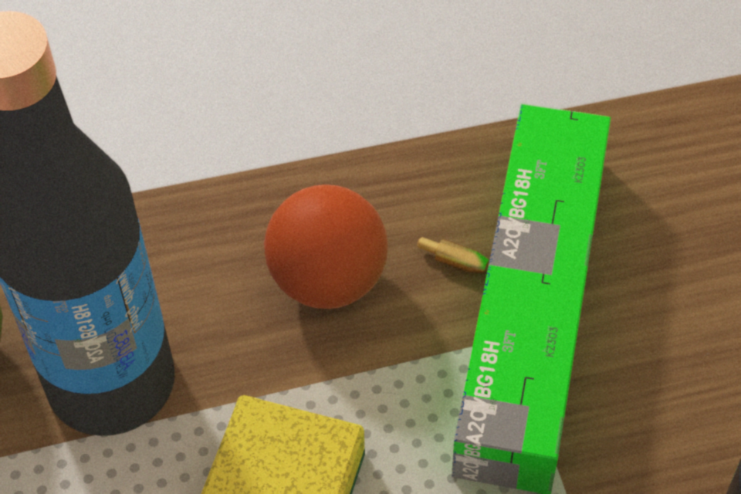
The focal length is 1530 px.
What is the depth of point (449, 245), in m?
0.73
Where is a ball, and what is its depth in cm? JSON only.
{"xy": [326, 246], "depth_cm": 68.6}
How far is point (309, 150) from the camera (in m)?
1.81
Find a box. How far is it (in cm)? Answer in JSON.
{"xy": [532, 302], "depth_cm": 68.5}
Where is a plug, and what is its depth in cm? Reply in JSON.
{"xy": [455, 255], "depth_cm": 73.3}
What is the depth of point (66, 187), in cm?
56.1
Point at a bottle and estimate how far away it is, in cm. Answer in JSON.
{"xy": [73, 252], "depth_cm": 57.7}
